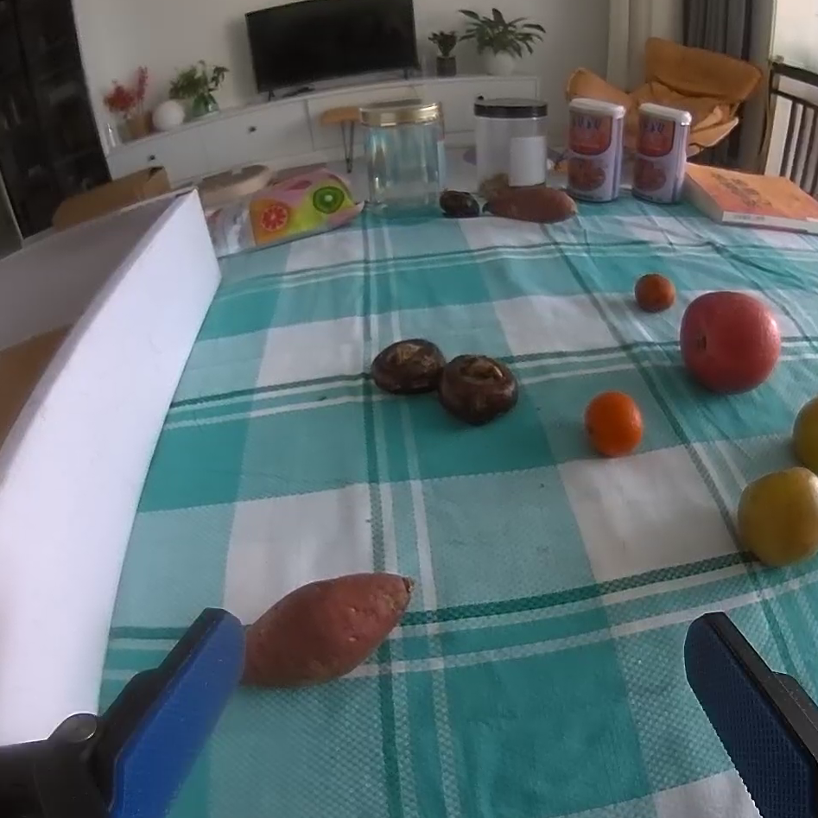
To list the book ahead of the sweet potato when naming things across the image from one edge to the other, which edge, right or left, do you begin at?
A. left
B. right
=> B
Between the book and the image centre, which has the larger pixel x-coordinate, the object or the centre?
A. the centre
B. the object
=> B
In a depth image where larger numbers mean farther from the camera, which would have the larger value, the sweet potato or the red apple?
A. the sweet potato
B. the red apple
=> B
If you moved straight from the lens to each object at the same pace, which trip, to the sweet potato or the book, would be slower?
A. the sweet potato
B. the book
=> B
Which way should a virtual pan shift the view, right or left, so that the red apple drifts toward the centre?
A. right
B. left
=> A
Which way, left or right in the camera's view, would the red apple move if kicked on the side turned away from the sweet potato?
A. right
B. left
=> B
